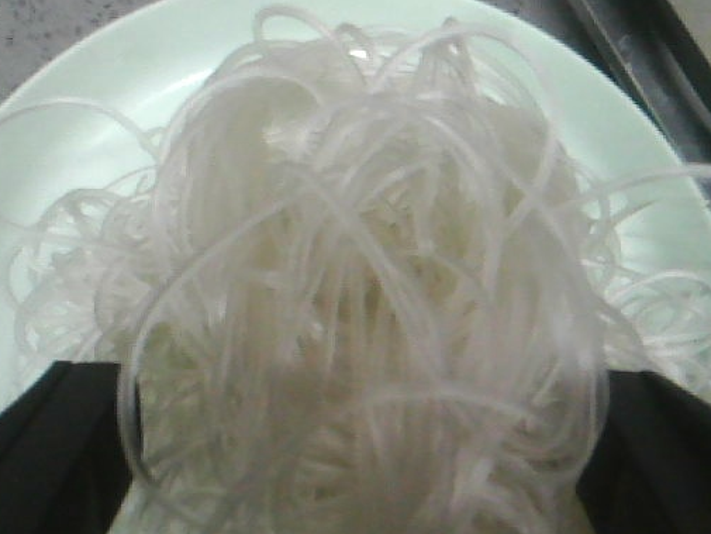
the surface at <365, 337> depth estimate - 97 mm.
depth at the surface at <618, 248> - 172 mm.
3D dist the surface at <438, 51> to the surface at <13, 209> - 104 mm.
